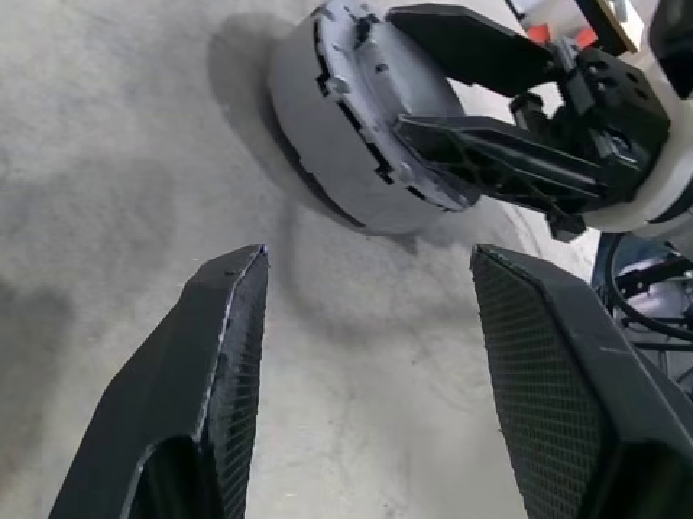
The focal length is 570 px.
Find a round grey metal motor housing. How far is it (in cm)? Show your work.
Location: (346, 74)
Endpoints: (295, 31), (451, 210)
Size in pixels = √((451 − 295)² + (210 − 31)²) = 237 px
Physical size ≈ 8.0 cm
Depth = focal length × physical size / size in pixels = 570 × 8.0 / 237 = 19.2 cm
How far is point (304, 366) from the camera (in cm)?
14.1
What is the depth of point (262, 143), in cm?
17.2
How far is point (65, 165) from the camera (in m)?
0.117
